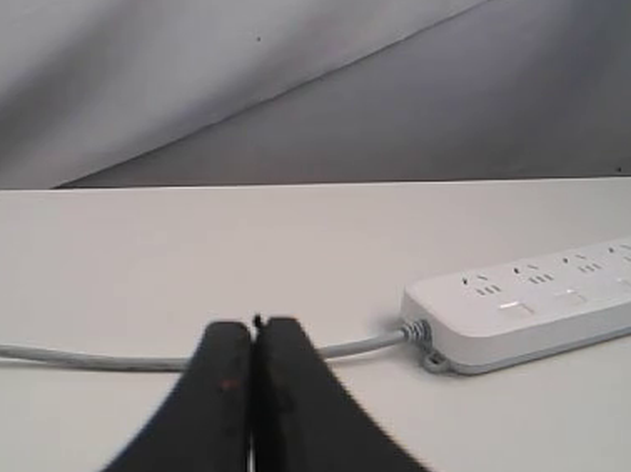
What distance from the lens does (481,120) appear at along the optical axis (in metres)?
1.142

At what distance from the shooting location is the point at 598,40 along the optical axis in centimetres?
114.4

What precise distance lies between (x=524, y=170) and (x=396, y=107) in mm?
225

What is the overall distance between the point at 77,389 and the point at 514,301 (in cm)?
26.8

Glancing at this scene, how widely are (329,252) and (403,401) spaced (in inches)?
7.26

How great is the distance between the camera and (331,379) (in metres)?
0.096

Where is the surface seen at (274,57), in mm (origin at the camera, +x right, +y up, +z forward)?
(-51, 223, 1012)

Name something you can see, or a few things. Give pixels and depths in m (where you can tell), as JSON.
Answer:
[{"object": "cord", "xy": [49, 356]}, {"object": "power strip", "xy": [581, 301], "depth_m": 0.534}]

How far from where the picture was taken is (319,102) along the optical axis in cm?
105.8

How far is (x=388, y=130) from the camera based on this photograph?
1106 mm

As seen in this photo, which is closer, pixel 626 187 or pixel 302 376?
pixel 302 376

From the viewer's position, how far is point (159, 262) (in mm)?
601

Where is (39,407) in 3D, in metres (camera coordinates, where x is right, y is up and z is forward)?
(-0.149, -0.093, 0.439)

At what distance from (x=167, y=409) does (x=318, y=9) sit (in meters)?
0.963

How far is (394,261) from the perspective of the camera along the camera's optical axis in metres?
0.630

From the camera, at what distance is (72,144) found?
978mm

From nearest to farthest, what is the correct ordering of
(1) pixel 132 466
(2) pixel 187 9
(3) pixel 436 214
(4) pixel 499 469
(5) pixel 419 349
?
(1) pixel 132 466, (4) pixel 499 469, (5) pixel 419 349, (3) pixel 436 214, (2) pixel 187 9

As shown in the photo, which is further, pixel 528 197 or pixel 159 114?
pixel 159 114
